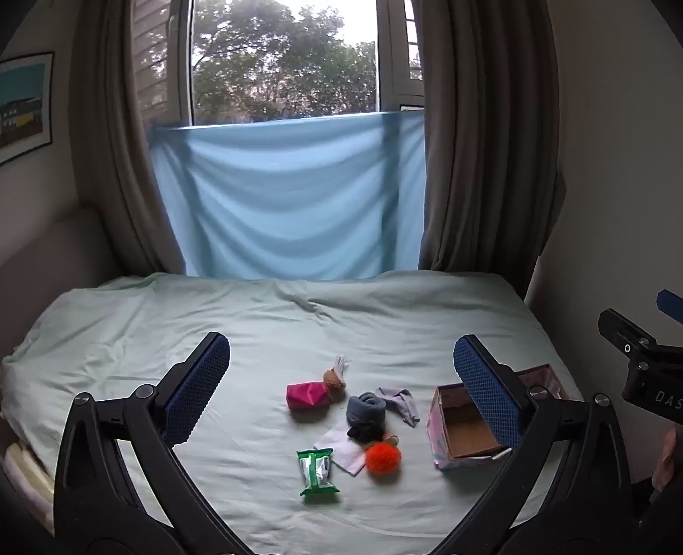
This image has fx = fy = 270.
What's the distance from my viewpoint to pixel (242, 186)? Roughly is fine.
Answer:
approx. 106 centimetres
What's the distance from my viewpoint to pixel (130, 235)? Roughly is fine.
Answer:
approx. 95 centimetres
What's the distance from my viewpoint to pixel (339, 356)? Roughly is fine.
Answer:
approx. 70 centimetres
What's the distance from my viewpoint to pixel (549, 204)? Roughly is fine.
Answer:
approx. 77 centimetres
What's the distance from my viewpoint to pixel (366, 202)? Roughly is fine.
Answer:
approx. 109 centimetres
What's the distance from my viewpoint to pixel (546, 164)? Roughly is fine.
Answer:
approx. 73 centimetres
